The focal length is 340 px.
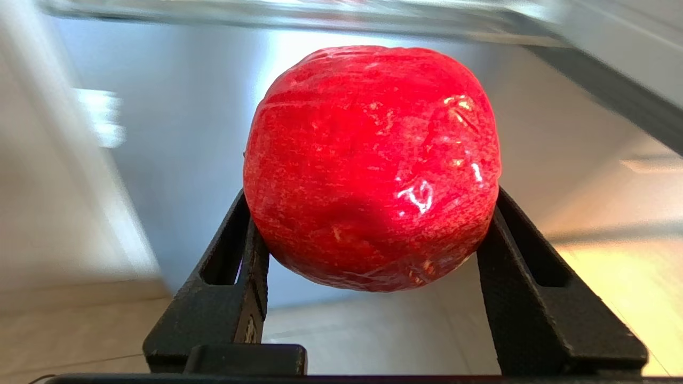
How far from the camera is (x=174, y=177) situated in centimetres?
56.4

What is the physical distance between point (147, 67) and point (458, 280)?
97.8 cm

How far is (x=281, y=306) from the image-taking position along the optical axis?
958mm

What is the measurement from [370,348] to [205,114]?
2.375 feet

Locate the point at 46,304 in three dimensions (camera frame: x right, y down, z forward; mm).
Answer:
(-765, 291, 877)

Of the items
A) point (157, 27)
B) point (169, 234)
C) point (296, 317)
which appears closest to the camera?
point (157, 27)

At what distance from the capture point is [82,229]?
28.18 inches

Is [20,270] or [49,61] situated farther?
[20,270]

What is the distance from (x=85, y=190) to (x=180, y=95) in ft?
1.14

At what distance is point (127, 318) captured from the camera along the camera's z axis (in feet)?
2.92

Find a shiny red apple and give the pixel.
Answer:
[374, 149]

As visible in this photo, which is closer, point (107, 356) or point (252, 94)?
point (252, 94)

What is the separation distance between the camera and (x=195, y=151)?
0.54 meters

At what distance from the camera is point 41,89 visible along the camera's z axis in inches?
20.02

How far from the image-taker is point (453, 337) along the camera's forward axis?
95.6cm

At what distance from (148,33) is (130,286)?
0.72 meters

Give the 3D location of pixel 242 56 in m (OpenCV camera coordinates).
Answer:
(-0.132, -0.179, 0.450)

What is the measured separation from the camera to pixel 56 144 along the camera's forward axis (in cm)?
57.4
